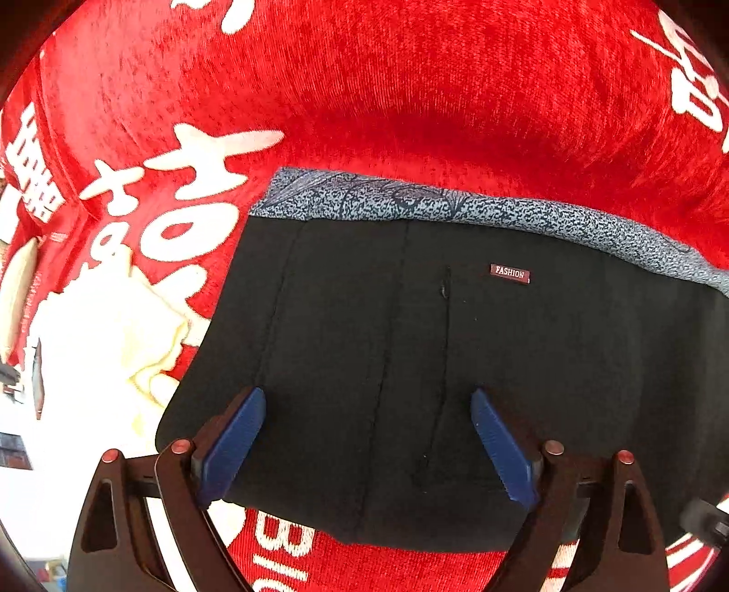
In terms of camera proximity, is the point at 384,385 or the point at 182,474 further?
the point at 384,385

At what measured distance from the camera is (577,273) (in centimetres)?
11.9

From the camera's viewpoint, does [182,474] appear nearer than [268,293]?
Yes

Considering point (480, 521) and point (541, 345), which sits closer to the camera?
point (480, 521)

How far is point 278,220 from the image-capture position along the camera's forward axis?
0.518ft

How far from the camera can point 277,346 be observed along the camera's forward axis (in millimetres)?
126

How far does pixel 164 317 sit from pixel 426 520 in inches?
7.42

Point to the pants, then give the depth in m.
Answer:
[456, 342], 0.116 m

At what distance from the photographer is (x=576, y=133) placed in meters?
0.114

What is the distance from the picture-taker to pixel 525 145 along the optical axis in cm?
14.0

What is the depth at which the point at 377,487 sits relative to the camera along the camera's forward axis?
0.095 m

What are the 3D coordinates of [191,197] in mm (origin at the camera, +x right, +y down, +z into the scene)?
(-159, -103, 207)

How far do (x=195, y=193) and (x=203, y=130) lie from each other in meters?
0.061

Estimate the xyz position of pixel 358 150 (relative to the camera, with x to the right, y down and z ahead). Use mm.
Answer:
(-5, -117, 181)

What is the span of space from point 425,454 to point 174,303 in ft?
0.577

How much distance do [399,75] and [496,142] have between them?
7.6 cm

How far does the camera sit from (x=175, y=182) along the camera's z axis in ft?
0.719

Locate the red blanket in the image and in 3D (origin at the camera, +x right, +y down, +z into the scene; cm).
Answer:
(410, 91), at (2.7, -13.2, 13.0)

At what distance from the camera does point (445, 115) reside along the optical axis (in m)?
0.140

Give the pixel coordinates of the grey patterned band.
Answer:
(456, 205)

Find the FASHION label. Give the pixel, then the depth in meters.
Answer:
(509, 273), 0.125 meters
